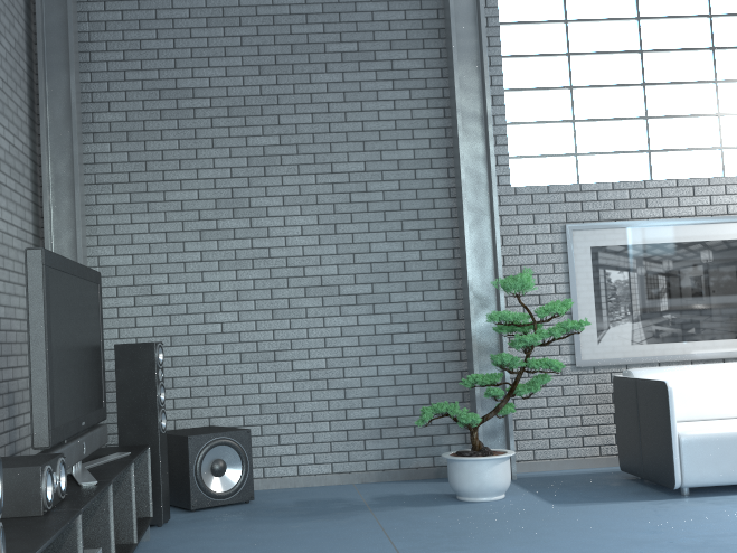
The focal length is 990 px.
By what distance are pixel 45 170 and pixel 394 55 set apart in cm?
256

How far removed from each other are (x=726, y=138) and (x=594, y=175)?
1.04m

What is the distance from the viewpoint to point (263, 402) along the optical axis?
6821mm

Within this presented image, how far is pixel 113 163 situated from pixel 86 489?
11.7 ft

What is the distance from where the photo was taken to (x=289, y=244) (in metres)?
6.91

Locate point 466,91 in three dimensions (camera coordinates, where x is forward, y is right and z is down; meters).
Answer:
(6.90, 0.68, -1.28)

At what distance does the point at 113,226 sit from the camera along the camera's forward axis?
22.3 feet

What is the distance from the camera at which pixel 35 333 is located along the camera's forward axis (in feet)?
12.0

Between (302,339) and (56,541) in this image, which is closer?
(56,541)

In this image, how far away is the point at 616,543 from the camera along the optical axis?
15.2 ft

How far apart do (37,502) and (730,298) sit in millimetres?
5498

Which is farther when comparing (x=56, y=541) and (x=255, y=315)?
(x=255, y=315)

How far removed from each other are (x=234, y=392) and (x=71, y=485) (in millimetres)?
2984

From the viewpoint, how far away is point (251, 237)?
6884 millimetres

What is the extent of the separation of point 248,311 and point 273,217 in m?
0.68

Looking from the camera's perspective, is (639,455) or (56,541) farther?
(639,455)

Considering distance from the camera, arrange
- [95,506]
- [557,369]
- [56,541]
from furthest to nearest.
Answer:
[557,369] → [95,506] → [56,541]

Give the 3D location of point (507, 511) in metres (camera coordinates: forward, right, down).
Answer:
(5.56, 0.77, 1.30)

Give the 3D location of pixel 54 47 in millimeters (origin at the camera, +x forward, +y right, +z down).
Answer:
(6604, -2127, -1549)

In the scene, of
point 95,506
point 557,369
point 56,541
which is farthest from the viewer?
point 557,369

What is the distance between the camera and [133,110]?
685cm

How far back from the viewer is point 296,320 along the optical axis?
22.6 feet

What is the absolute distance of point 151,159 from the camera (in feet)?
22.4
